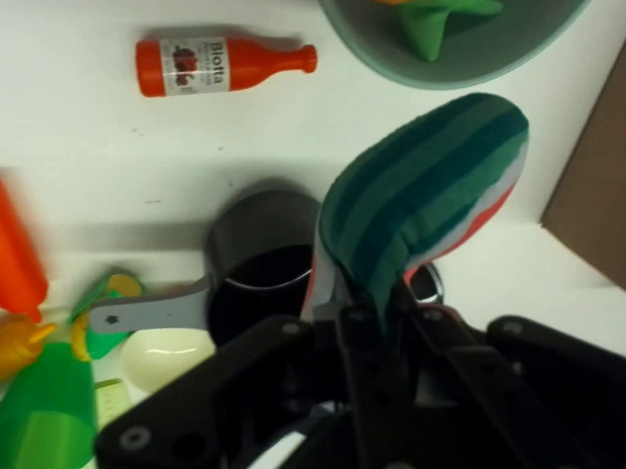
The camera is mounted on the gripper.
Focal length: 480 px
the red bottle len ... 4.3 inches.
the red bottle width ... 1.2 inches.
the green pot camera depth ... 10.4 inches.
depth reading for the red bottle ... 11.3 inches.
